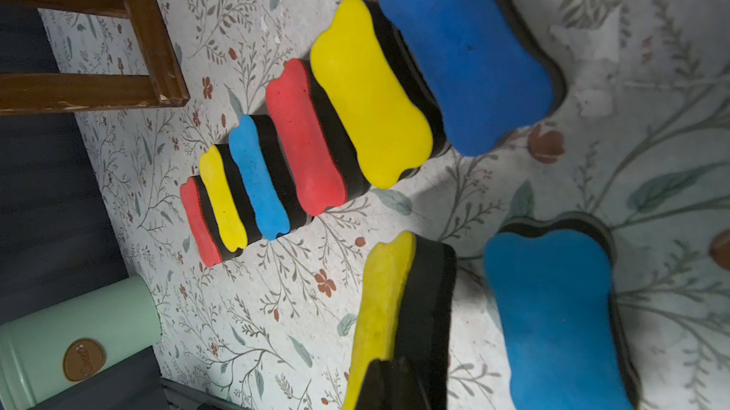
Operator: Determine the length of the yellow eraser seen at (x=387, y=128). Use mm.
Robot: It's 66mm long.
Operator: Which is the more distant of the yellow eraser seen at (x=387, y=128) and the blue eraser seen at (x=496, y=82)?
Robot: Farther: the yellow eraser
